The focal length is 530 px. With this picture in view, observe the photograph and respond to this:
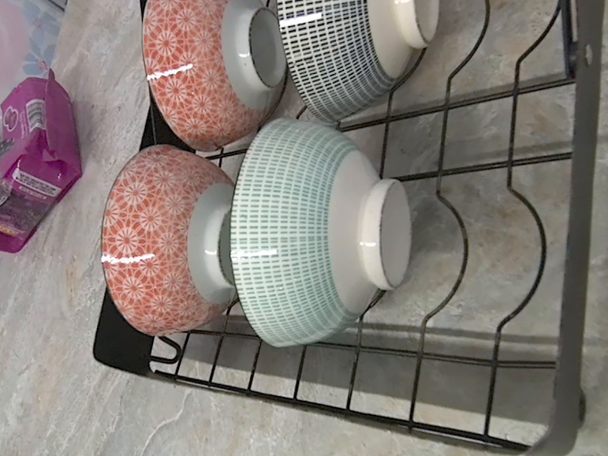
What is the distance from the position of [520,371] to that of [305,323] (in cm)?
10.7

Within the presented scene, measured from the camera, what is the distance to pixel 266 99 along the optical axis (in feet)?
1.231

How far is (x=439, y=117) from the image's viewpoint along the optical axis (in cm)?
33.2

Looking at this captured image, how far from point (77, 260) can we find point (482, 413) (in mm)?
442

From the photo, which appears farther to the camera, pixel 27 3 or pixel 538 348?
pixel 27 3

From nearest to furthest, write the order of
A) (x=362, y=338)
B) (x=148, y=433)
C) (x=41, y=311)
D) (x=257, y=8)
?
(x=362, y=338) < (x=257, y=8) < (x=148, y=433) < (x=41, y=311)

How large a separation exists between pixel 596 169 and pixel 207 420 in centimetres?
28.3

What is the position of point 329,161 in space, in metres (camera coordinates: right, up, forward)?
(0.010, 0.028, 0.253)

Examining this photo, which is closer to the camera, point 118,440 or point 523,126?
point 523,126

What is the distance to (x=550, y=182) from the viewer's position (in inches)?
11.23

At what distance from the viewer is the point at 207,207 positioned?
31.5 cm

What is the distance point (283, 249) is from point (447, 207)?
10.3cm

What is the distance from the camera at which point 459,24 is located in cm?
34.4

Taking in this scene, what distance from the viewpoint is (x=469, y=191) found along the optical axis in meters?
0.305

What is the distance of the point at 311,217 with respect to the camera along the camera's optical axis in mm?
241

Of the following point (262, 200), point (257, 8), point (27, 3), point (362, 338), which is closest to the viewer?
point (262, 200)

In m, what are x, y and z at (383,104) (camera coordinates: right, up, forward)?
(0.050, 0.074, 0.359)

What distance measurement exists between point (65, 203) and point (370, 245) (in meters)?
0.473

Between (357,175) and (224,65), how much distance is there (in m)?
0.139

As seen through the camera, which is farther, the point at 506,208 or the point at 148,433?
the point at 148,433

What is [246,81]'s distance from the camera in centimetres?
35.5

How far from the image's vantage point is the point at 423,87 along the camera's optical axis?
0.345 metres

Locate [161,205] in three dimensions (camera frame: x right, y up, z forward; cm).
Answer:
(-8.4, 1.1, 30.3)
